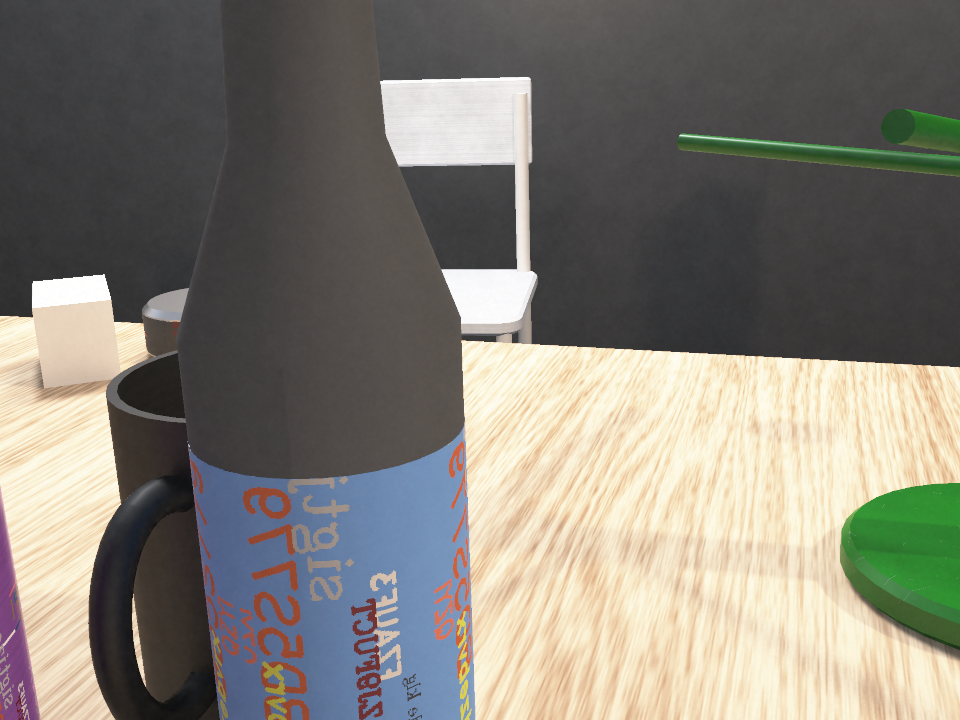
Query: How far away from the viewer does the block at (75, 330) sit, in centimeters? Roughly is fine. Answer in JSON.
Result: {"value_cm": 65}
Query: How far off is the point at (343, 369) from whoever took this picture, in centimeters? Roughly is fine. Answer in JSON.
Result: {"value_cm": 20}
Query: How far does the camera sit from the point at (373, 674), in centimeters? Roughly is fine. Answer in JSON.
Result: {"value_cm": 22}
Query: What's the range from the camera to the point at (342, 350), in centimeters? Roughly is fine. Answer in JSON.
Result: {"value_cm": 20}
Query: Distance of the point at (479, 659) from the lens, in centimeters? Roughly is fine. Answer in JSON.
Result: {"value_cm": 35}
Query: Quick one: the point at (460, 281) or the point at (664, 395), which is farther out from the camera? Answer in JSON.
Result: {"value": "point at (460, 281)"}
